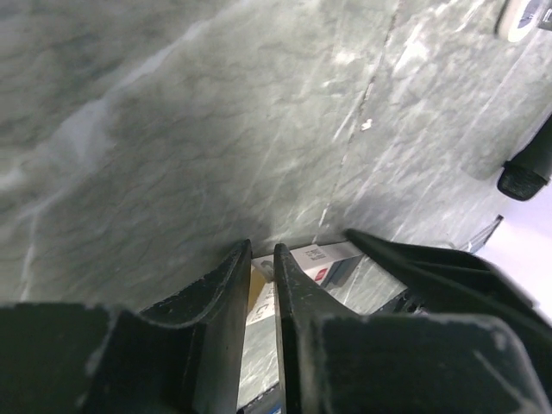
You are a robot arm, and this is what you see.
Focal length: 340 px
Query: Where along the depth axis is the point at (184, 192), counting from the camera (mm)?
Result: approximately 111 mm
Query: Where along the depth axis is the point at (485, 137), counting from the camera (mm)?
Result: approximately 296 mm
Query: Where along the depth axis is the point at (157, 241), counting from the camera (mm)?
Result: approximately 116 mm
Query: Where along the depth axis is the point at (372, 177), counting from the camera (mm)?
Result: approximately 196 mm
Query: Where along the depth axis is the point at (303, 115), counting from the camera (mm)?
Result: approximately 127 mm
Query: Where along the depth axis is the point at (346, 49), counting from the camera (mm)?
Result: approximately 122 mm
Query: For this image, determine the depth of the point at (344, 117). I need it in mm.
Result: approximately 145 mm
